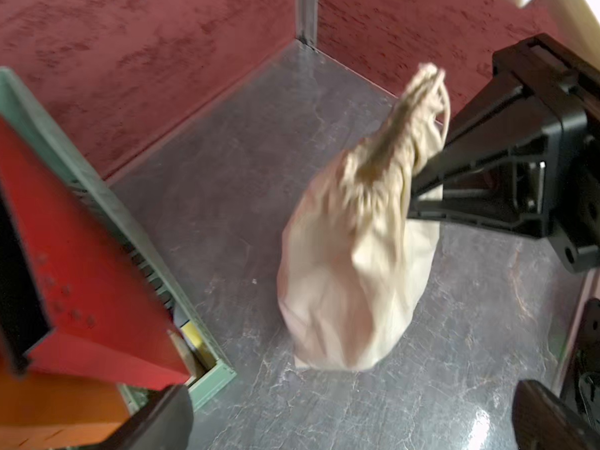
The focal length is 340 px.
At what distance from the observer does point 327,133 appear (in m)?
0.641

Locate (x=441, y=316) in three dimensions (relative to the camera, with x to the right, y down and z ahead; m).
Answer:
(0.213, 0.128, 0.486)

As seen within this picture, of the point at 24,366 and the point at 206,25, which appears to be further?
the point at 206,25

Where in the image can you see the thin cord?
(449, 110)

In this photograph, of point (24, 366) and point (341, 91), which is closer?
point (24, 366)

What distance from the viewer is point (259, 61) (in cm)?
74.0

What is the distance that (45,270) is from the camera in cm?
20.0

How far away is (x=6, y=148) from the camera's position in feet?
0.829

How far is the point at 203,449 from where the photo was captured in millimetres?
428

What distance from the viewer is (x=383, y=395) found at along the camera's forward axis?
0.444 metres

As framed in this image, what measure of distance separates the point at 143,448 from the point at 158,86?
0.601m

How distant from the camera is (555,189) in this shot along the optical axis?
130 millimetres

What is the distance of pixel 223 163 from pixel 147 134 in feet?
0.463

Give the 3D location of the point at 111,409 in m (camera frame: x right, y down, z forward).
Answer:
(-0.157, 0.147, 0.327)

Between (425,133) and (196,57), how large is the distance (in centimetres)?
57.6

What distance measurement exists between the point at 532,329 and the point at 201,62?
0.692 m

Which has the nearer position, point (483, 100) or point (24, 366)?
point (483, 100)

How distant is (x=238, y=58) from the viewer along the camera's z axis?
69.3cm
